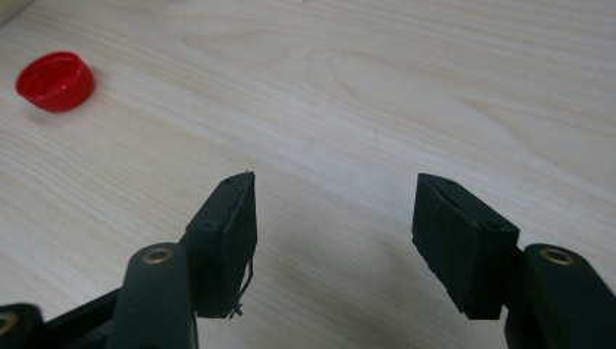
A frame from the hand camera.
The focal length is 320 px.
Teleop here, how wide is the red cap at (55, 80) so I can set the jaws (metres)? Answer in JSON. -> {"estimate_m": 0.033}
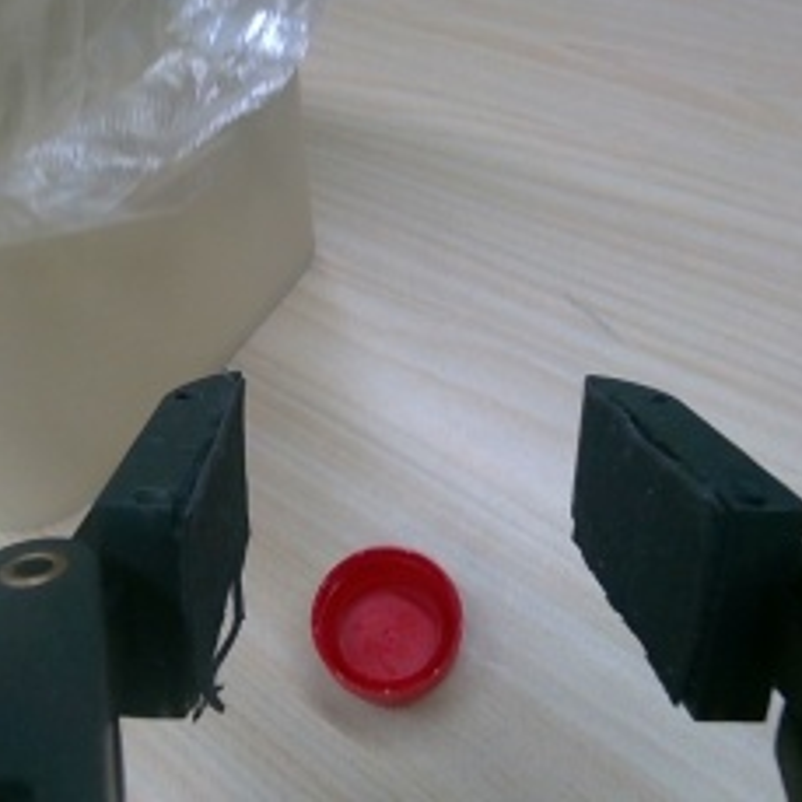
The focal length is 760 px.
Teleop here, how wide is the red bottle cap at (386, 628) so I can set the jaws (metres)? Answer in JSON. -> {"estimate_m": 0.032}
